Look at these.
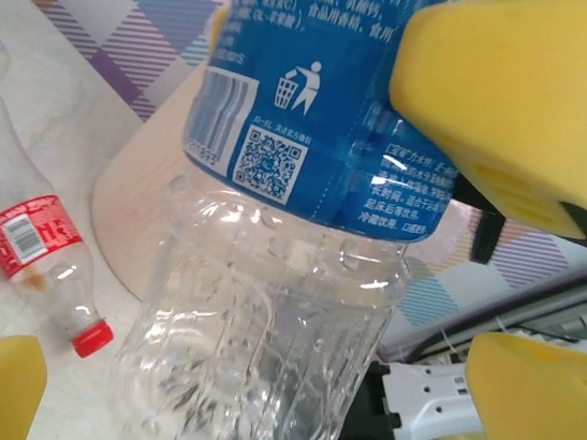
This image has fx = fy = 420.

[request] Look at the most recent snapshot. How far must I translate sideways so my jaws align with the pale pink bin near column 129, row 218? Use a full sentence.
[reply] Lining my fingers up with the pale pink bin near column 129, row 218 takes a sideways move of 12 cm to the left.
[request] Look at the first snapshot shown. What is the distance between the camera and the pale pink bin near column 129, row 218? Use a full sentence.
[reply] The camera sees the pale pink bin near column 129, row 218 at a depth of 40 cm.
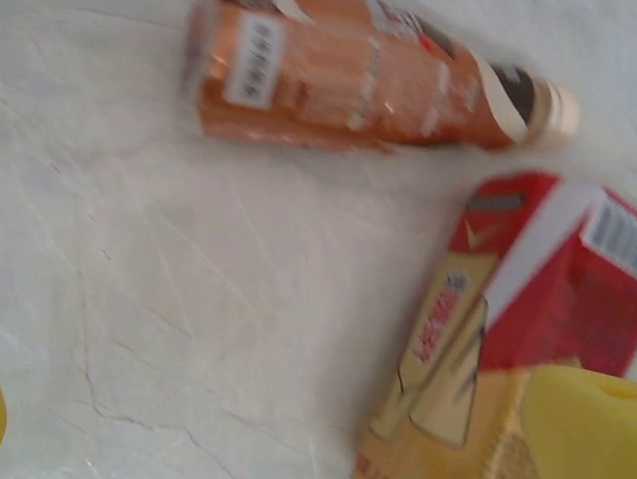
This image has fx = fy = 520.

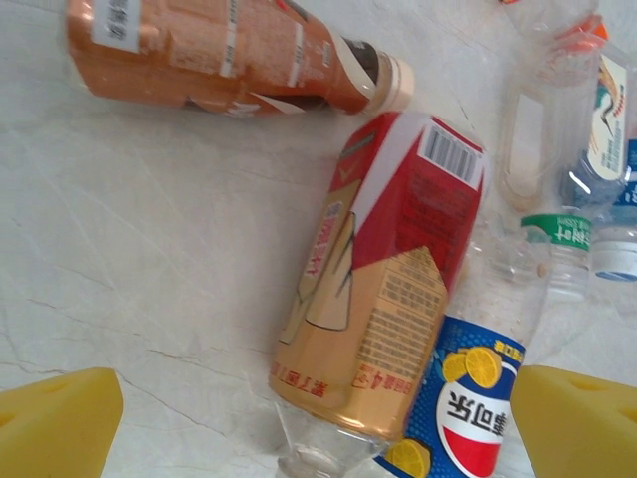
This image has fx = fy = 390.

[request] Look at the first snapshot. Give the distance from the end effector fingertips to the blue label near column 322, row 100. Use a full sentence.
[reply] The separation between the fingertips and the blue label near column 322, row 100 measures 6 cm.
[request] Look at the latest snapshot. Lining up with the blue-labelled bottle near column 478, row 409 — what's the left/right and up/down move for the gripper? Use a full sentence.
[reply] The sideways and vertical offset from the gripper's axis to the blue-labelled bottle near column 478, row 409 is 7 cm to the right and 7 cm down.
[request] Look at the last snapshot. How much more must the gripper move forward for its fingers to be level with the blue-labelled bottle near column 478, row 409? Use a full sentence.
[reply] Only counting the approach direction, the blue-labelled bottle near column 478, row 409 is forward of the fingertip plane by 5 cm.
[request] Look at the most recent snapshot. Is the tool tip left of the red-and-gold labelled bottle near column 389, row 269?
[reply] Yes.
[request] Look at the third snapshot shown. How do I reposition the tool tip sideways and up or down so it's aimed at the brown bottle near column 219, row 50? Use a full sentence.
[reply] Getting the TCP in line with the brown bottle near column 219, row 50 takes 4 cm to the left and 7 cm up.
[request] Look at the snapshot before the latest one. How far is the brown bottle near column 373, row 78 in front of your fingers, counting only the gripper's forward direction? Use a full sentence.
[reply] The remaining forward travel before the fingers are even with the brown bottle near column 373, row 78 is 10 cm.
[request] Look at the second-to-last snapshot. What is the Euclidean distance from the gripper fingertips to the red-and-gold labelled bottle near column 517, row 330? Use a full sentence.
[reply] Measured from the fingertips, the red-and-gold labelled bottle near column 517, row 330 is 12 cm away.
